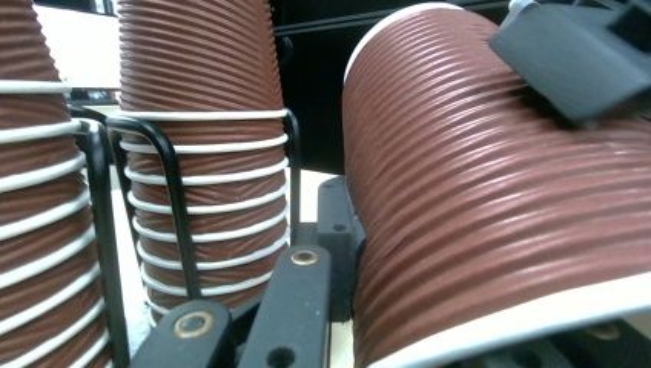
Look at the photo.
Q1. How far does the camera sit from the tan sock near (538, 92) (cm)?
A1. I don't see the tan sock anywhere in the frame.

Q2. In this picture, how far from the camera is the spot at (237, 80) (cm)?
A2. The image puts the spot at (237, 80) at a depth of 15.5 centimeters.

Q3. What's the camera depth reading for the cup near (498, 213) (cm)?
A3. From the viewpoint of this photo, the cup near (498, 213) is 5.9 centimeters away.

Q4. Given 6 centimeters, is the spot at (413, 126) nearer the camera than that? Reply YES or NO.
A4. NO

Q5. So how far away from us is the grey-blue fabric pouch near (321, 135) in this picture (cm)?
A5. I'd need a view that shows the grey-blue fabric pouch, and this one doesn't.

